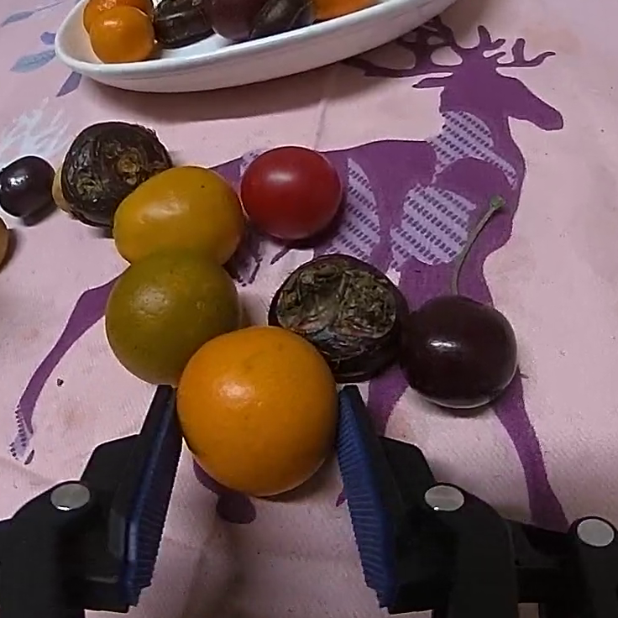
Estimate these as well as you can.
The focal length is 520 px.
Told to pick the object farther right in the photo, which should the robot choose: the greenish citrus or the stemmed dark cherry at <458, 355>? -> The stemmed dark cherry.
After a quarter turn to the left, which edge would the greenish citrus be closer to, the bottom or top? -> Bottom.
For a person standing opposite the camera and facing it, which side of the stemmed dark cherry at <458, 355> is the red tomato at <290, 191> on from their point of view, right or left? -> Right.
